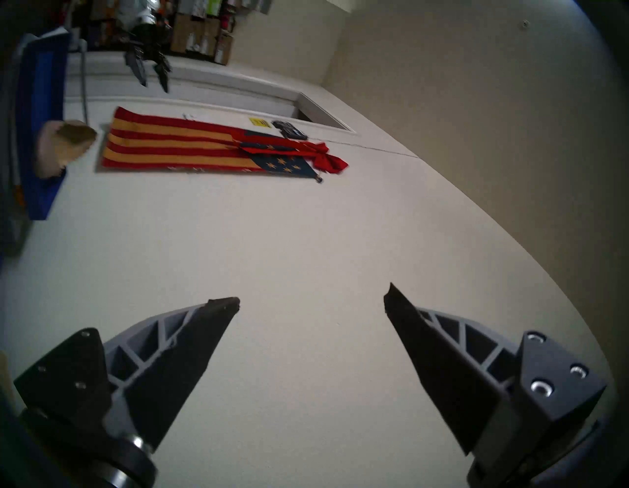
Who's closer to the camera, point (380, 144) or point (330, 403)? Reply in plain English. Of point (380, 144) and point (330, 403), the shallower in depth is point (330, 403).
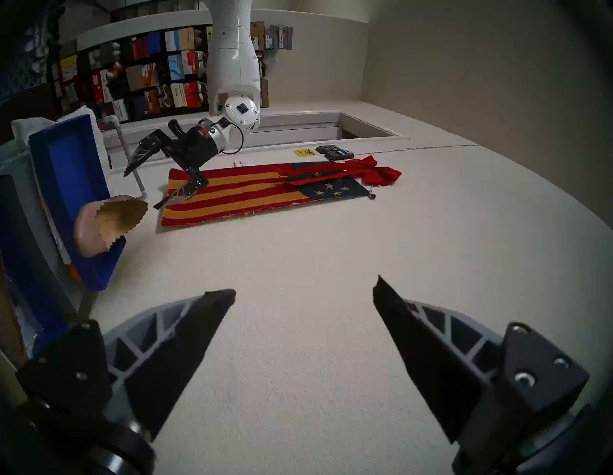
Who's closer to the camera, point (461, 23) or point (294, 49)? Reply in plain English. Of point (461, 23) and point (294, 49), the shallower in depth is point (461, 23).
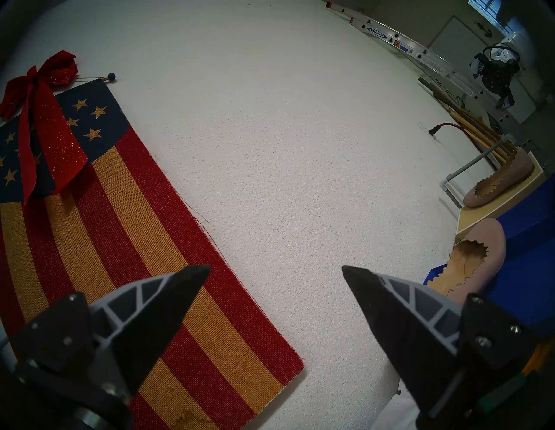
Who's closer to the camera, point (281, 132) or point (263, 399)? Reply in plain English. Of point (281, 132) and point (263, 399), the shallower in depth is point (263, 399).
